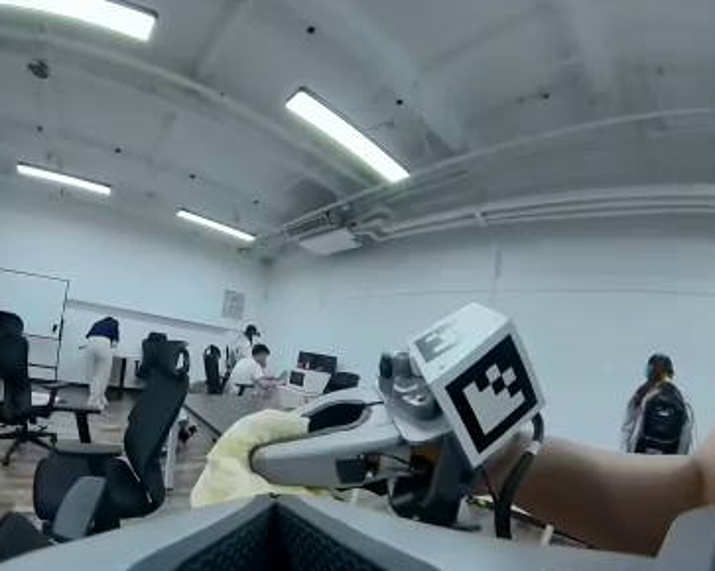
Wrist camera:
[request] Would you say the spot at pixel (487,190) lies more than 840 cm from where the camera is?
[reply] no
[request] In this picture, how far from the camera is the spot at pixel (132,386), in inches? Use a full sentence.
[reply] The z-distance from the camera to the spot at pixel (132,386) is 155.8 in.
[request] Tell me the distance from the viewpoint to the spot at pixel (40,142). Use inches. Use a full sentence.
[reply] The spot at pixel (40,142) has a depth from the camera of 103.2 in.
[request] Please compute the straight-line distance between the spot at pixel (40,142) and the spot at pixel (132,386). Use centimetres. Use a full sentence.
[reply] Measured point to point, the spot at pixel (40,142) and the spot at pixel (132,386) are 424.1 cm apart.
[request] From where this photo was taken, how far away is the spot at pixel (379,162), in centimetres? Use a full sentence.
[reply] The camera is separated from the spot at pixel (379,162) by 273.6 cm.
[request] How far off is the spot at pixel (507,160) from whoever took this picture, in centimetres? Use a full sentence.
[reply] From where the picture was taken, the spot at pixel (507,160) is about 352.7 cm away.
